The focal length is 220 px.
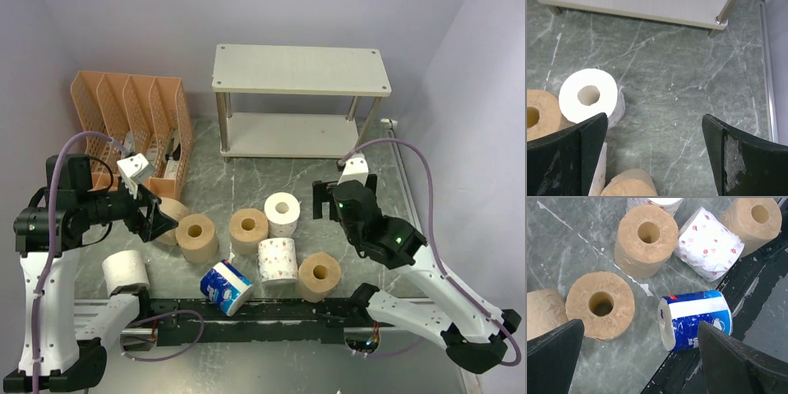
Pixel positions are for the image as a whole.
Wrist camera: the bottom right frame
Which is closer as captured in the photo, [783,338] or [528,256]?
[528,256]

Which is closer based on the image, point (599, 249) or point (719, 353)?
point (719, 353)

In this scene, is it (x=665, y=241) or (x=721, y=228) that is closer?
(x=665, y=241)

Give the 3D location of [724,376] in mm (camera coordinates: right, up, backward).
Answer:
(30, -36, -100)

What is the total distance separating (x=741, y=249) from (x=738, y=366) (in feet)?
1.302

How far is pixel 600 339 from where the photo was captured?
1.158ft

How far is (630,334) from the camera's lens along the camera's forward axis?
0.460 meters

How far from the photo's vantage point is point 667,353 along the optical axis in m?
0.469

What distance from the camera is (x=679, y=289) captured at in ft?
1.653

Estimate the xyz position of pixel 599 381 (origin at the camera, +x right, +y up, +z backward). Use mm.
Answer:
(-114, -169, -429)

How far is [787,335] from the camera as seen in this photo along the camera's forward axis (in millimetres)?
538

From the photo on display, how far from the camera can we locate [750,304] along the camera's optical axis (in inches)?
20.93

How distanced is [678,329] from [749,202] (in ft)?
0.999

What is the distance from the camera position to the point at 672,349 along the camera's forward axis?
407 mm

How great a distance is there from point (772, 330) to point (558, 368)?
53.3 cm

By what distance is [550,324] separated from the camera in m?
0.339

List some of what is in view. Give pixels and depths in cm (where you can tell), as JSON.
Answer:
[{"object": "tan roll", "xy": [600, 306], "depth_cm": 39.8}, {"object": "blue roll", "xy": [694, 320]}]

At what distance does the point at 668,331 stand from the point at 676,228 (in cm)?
18.8
